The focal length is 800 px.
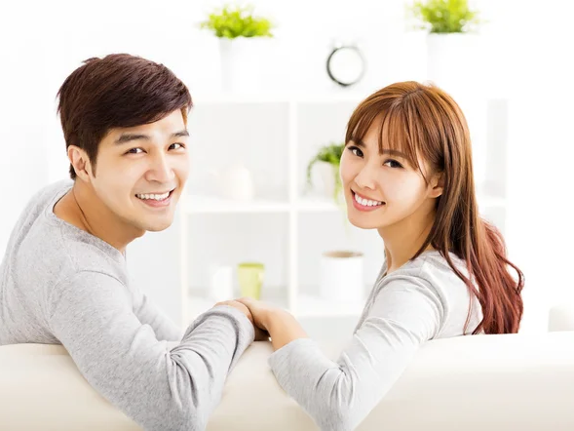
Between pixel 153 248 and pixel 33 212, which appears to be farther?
pixel 153 248

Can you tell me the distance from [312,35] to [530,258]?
147 cm

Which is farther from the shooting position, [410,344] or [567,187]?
[567,187]

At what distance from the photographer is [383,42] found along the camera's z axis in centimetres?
355

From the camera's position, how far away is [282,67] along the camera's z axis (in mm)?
3537

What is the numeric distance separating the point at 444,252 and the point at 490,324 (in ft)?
0.54

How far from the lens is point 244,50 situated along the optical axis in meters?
3.11

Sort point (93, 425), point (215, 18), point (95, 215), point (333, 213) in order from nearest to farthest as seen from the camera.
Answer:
point (93, 425)
point (95, 215)
point (215, 18)
point (333, 213)

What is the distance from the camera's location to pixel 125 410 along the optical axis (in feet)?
3.85

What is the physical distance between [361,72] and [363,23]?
38 centimetres

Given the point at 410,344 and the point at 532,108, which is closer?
the point at 410,344

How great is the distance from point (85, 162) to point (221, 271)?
6.11 feet

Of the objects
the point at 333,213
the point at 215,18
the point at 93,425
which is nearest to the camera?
the point at 93,425

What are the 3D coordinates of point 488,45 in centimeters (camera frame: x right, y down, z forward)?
(90, -76, 356)

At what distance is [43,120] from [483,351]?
2721mm

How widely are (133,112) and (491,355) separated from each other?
74 cm

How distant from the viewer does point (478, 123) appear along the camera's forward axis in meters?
3.66

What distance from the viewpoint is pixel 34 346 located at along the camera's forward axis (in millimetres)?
1289

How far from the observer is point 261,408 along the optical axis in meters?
1.17

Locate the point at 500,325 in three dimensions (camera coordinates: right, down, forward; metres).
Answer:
(0.41, 0.21, 1.54)

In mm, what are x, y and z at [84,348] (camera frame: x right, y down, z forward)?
(-309, 203, 1213)

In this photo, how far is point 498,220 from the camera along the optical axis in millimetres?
3378

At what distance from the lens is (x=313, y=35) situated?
3.54 m
